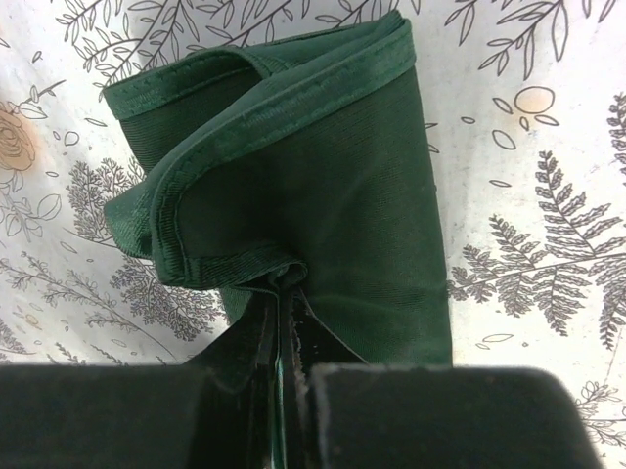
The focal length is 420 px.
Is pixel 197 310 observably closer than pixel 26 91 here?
No

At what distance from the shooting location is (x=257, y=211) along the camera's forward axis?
0.121 m

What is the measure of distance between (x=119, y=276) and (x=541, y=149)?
164 mm

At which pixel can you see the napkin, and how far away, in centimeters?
(334, 195), 11.7 centimeters

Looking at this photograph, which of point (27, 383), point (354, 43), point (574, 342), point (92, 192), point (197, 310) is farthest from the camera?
point (197, 310)

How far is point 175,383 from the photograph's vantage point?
0.032 m

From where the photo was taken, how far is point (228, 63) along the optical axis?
109mm

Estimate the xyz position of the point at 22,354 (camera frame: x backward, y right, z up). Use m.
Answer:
(-0.250, -0.183, -0.075)

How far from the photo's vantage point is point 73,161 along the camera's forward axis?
152 millimetres

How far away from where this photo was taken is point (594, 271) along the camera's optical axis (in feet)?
0.401

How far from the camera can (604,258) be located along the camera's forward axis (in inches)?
4.70

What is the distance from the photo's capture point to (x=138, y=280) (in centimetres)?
17.9

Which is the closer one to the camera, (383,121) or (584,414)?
(383,121)

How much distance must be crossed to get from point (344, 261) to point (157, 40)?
84 mm

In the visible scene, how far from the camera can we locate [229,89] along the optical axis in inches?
4.52

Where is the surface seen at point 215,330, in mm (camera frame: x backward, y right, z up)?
(-183, -43, -42)

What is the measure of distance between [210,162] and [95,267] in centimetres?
11.1

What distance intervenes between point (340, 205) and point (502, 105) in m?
0.046
